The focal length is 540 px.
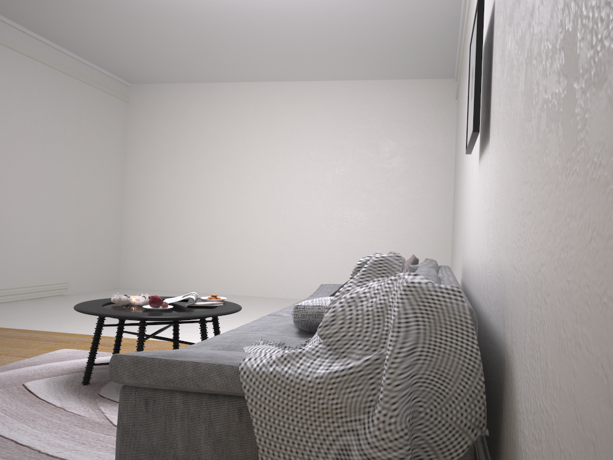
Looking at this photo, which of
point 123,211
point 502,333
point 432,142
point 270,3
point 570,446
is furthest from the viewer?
point 123,211

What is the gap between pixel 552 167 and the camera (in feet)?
3.12

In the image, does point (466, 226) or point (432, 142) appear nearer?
point (466, 226)

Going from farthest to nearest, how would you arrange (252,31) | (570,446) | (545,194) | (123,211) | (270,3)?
(123,211), (252,31), (270,3), (545,194), (570,446)

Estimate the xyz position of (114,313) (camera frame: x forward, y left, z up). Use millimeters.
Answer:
(2869, 997, -432)

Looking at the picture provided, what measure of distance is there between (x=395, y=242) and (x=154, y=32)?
13.5 feet

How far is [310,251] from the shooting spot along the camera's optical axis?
7954 millimetres

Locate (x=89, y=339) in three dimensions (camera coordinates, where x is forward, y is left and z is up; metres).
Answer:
(4.40, 1.73, -0.87)

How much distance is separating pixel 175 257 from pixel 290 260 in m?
1.84

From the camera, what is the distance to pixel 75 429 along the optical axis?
7.80 ft

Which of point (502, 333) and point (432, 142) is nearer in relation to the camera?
point (502, 333)

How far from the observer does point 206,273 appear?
27.3 feet

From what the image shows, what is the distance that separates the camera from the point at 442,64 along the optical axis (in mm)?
6980

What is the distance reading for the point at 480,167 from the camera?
268cm

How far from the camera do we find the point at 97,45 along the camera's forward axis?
6974 millimetres

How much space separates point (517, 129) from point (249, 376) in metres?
1.00

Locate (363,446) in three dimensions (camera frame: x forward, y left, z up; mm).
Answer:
(1388, -148, -555)

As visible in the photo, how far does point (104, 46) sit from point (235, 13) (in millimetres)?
2203

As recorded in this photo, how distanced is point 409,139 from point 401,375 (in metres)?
6.59

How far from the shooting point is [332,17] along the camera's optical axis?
570 centimetres

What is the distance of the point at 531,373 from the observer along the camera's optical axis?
3.50 feet

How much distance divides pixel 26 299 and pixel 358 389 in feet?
20.8
